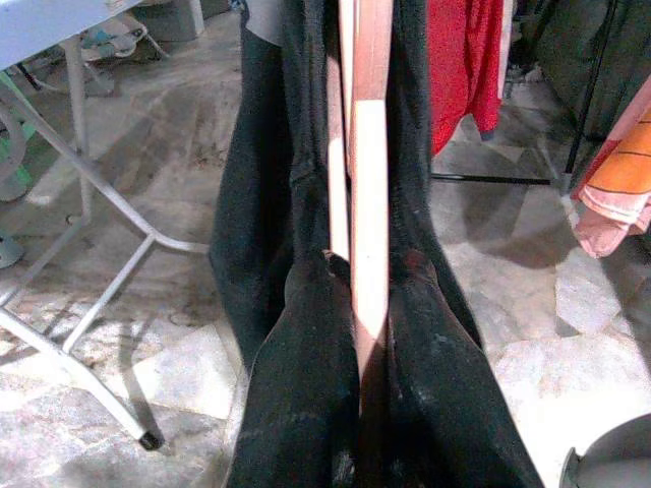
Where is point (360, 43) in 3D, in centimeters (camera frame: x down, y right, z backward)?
(-3.8, 0.6, -7.9)

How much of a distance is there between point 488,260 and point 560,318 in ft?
0.703

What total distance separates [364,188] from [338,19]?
56 millimetres

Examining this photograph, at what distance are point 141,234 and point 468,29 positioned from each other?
93.4cm

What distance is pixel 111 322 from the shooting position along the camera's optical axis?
94.8 centimetres

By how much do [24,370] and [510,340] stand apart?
1.052m

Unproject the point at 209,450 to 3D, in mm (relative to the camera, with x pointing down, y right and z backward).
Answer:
(387, -222, -754)

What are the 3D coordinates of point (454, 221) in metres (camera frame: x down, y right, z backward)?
(-0.055, 0.351, -1.168)

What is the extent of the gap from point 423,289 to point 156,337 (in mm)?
960

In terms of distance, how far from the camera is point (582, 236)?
30.51 inches

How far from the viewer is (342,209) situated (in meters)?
0.102

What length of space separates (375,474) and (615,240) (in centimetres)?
82.1

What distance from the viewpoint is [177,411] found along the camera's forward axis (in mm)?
805

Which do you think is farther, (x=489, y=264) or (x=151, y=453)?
(x=489, y=264)

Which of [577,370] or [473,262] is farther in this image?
[473,262]

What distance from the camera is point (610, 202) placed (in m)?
0.679

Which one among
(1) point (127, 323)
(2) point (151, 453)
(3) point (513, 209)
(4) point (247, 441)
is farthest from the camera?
(3) point (513, 209)

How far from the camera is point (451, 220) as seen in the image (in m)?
1.171

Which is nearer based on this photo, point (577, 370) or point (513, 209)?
point (577, 370)

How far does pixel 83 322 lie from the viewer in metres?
0.791

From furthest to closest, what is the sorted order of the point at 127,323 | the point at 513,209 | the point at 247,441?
the point at 513,209 > the point at 127,323 > the point at 247,441

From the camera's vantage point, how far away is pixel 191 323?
36.88 inches

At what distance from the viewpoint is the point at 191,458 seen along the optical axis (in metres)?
0.747
